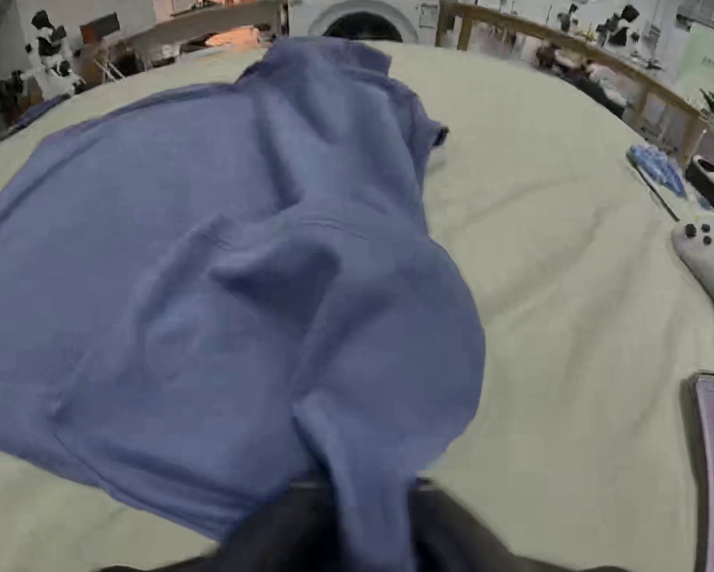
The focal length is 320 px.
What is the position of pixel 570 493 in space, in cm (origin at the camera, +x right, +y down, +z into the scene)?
(8.8, 8.2, 9.3)

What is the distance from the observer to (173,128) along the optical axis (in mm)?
283

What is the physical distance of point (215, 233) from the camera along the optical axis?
17.3 cm

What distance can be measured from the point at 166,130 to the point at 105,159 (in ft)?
0.235

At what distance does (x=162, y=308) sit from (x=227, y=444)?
98mm

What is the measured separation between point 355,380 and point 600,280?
0.178 m

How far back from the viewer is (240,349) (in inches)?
4.24

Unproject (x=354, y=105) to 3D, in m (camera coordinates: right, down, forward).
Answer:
(-0.003, -0.162, 0.261)

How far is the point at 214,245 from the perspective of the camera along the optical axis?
170 mm

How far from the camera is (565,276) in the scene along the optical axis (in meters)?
0.170

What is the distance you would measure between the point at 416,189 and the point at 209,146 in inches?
7.34

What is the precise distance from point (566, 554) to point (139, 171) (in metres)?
0.377

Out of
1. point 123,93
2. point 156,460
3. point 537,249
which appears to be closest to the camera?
point 156,460

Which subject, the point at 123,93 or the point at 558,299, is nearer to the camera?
the point at 558,299

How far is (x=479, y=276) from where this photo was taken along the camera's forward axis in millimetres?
166

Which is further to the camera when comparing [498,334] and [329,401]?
[498,334]

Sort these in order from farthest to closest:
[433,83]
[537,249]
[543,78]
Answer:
1. [543,78]
2. [433,83]
3. [537,249]

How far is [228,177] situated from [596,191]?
1.075 ft

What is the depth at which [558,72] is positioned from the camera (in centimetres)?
423.5

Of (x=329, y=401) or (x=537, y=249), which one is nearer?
(x=329, y=401)

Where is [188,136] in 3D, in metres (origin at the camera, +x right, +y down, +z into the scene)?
(-0.163, -0.150, 0.267)

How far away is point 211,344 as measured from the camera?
11.2 cm

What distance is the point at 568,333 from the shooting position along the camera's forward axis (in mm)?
144
